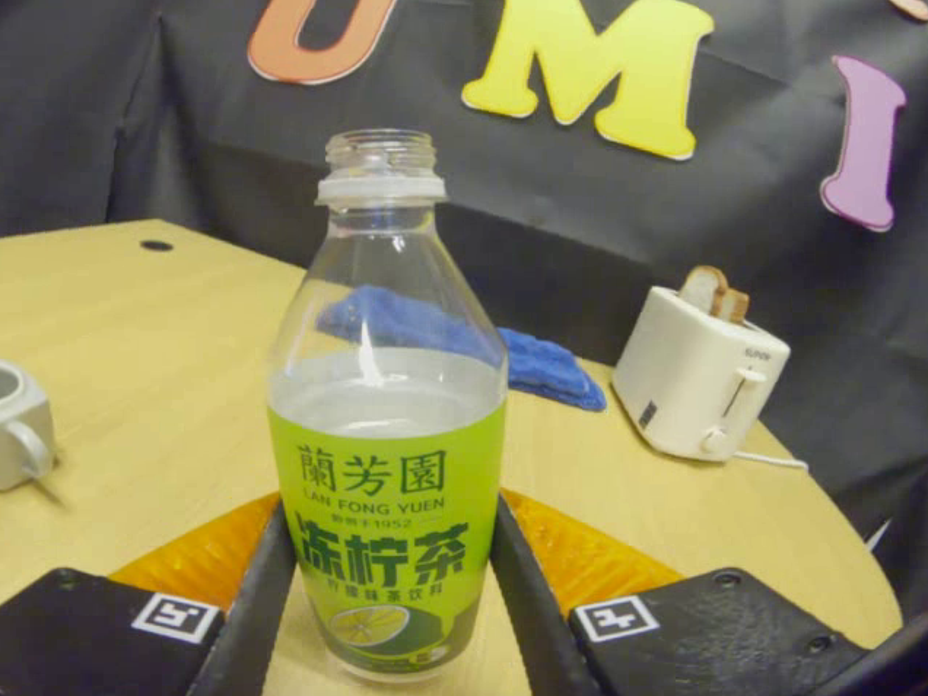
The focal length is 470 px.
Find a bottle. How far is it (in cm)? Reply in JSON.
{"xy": [385, 381], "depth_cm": 9.8}
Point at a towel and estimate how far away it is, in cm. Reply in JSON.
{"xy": [404, 323], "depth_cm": 10.3}
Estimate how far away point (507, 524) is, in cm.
11.4
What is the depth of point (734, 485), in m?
0.337
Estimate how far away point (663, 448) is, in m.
0.388
